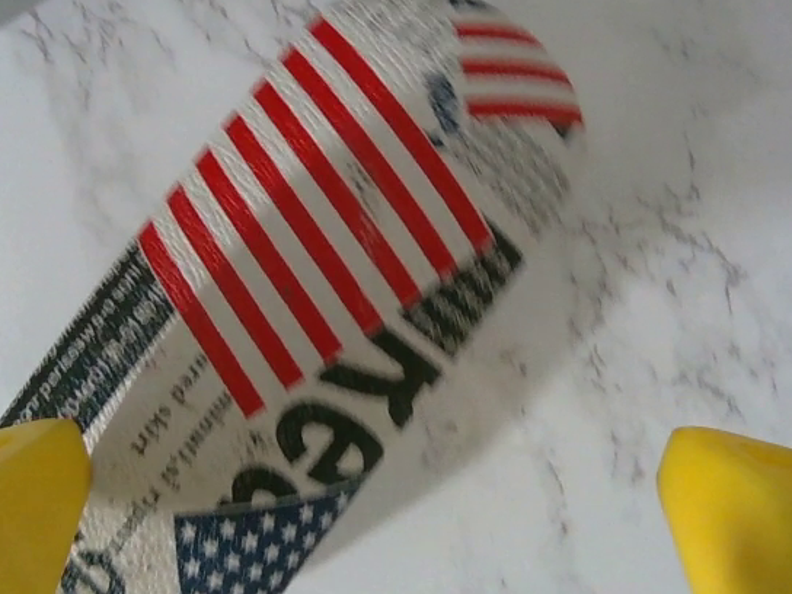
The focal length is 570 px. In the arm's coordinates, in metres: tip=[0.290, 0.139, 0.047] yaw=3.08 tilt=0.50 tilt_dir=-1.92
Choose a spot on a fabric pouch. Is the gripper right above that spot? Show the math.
Fabric pouch: pixel (326, 280)
Where the gripper would land: (371, 449)
Gap right in the picture ≈ -0.008 m
Gap up in the picture ≈ 0.029 m
Picture right, in the arm's axes = (cos(yaw), sin(yaw)) = (cos(3.08), sin(3.08)) = (-0.998, 0.062)
Picture up, in the arm's axes = (-sin(yaw), cos(yaw)) = (-0.062, -0.998)
Move = gap right × picture right + gap up × picture up = -0.008 × (-0.998, 0.062) + 0.029 × (-0.062, -0.998) = (0.006, -0.029) m
New position = tip + move = (0.290, 0.139) + (0.006, -0.029) = (0.296, 0.110) m
Length of the move = √(0.006² + (-0.029)²) = 0.030 m
Lined up (within 0.02 m)? 0.030 ≥ 0.02, so no
